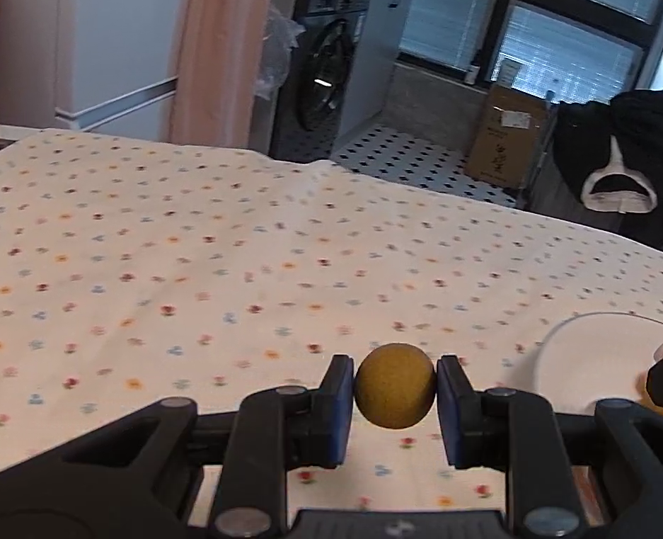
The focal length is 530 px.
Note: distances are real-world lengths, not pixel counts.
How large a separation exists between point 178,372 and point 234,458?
0.195 meters

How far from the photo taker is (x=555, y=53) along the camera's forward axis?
240.1 cm

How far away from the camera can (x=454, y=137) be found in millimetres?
2674

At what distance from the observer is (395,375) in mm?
140

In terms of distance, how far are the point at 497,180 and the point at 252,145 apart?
1316 millimetres

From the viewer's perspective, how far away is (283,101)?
1.621 meters

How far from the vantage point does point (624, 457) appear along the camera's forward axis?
0.070 metres

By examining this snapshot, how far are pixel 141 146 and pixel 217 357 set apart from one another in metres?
0.273

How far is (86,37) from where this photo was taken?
79.0cm

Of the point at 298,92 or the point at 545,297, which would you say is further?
the point at 298,92

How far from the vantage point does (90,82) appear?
0.851 meters

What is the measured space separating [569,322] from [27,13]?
0.974 meters

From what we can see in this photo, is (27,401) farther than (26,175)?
No

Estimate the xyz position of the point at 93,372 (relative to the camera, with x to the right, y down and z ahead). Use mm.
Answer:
(-124, 54, 249)

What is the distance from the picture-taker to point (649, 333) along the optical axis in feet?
1.029

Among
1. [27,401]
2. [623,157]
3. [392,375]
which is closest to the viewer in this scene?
[392,375]

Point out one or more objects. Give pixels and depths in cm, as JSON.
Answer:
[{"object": "flowered tabletop", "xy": [192, 266], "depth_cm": 33.6}, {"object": "small round yellow-brown fruit", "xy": [393, 397], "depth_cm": 13.9}]

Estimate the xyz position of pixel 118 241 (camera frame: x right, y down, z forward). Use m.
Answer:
(-0.148, -0.018, 0.343)
